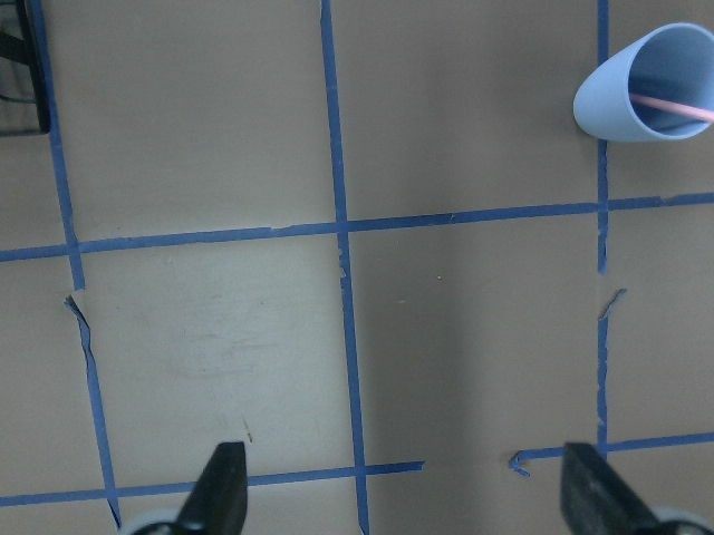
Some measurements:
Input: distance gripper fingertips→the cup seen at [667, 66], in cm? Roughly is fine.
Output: about 40 cm
